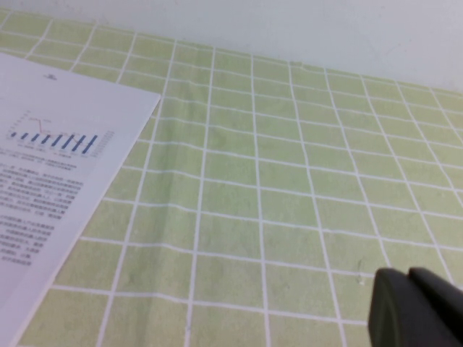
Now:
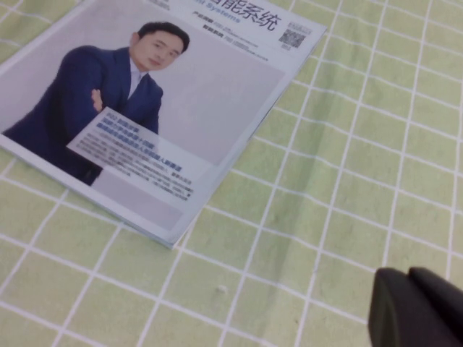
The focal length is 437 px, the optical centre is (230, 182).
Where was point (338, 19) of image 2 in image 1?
[169, 84]
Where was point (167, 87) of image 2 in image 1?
out of view
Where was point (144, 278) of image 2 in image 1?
out of view
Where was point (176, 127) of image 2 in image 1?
out of view
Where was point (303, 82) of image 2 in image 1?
[143, 138]
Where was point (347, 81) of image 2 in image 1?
[189, 132]
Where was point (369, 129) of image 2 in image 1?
[220, 170]
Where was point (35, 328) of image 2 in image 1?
out of view
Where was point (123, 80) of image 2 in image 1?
out of view
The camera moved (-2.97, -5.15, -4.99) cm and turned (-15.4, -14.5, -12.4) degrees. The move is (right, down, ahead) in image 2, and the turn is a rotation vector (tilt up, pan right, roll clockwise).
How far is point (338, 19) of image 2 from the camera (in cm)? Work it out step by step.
Same point in image 1: (169, 84)
Lens distortion: small
Corrected for the turn = (169, 84) rotated by (15.4, 14.5, 12.4) degrees = (318, -51)
Parallax in y = -51 - 19 = -70 px
Pixels from centre = -51 - 182 = -233 px
Depth = (focal length * move down - pixels from centre * move ahead) / parallax = (437 * (-5.15) - (-233) * (-4.99)) / (-70) = (-2250.55 - 1162.67) / (-70) = -3413.22 / (-70) = 48.8 cm
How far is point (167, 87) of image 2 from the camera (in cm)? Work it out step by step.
Same point in image 1: out of view, so can't triangulate
Depth by eye ~ 39.5 cm
